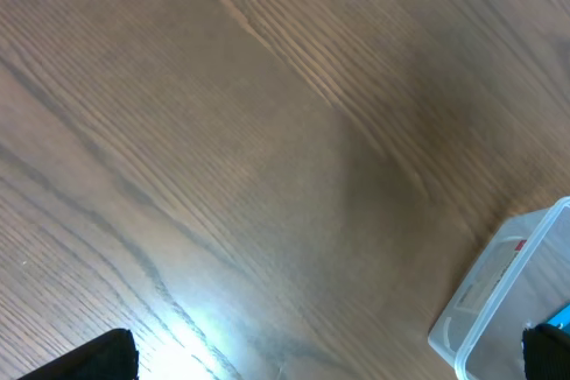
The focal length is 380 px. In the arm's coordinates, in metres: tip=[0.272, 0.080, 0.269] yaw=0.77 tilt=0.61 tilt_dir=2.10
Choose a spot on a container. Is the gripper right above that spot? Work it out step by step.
Container: pixel (562, 257)
Spot straight below the gripper: (293, 280)
Error right in the image ≈ 0.294 m
Error up in the image ≈ 0.027 m
Image right, in the arm's axes = (cos(yaw), sin(yaw)) = (cos(0.77), sin(0.77)) = (0.718, 0.696)
Image up, in the arm's axes = (-sin(yaw), cos(yaw)) = (-0.696, 0.718)
Move = error right · image right + error up · image up = 0.294 · (0.718, 0.696) + 0.027 · (-0.696, 0.718) = (0.192, 0.224) m
New position = tip + move = (0.272, 0.080) + (0.192, 0.224) = (0.464, 0.304) m
Length of the move = √(0.192² + 0.224²) = 0.295 m
Lined up (within 0.02 m)? 0.295 ≥ 0.02, so no
